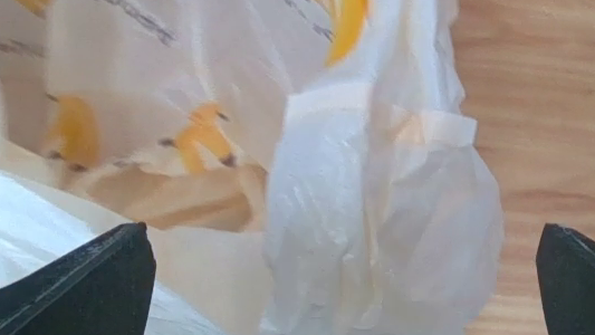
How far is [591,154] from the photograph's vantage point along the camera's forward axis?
1.329 ft

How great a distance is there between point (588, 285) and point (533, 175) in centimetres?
30.8

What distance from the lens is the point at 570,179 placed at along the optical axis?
1.329ft

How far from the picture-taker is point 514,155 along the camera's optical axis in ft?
1.359

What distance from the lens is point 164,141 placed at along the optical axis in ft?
1.283

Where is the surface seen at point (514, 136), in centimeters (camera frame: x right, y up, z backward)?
(12.8, 1.8, -41.6)

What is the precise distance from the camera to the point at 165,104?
38.1 cm

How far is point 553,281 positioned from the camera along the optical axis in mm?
134

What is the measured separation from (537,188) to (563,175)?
0.016 metres

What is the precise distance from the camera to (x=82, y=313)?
113mm

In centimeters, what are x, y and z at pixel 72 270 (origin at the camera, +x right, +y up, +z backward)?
(-3.7, -1.7, -12.3)

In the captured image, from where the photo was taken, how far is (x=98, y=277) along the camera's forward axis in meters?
0.122

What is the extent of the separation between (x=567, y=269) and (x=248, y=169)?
0.265 metres

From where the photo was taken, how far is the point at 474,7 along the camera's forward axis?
0.436m

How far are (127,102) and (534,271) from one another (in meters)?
0.242

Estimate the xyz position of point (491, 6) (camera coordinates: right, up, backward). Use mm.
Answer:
(120, 99, -433)
